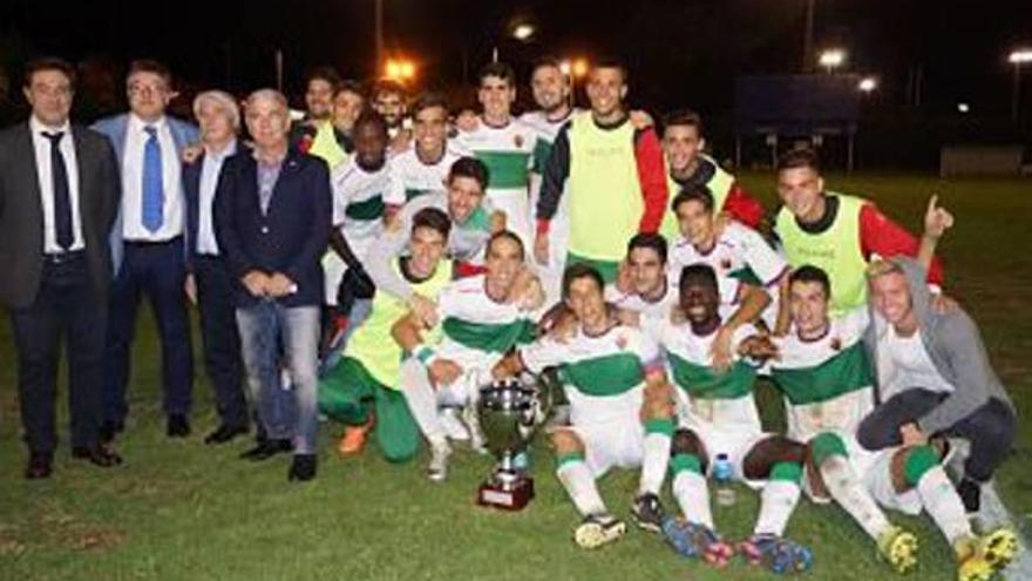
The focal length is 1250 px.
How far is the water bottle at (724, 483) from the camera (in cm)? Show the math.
Endpoints: (719, 453), (727, 506)
True size ~ 28.2 cm
Apparent size = sqrt((727 - 719)**2 + (506 - 453)**2) = 54 px
Distance from the camera = focal length * true size / apparent size = 1250 * 28.2 / 54 = 652.8 cm
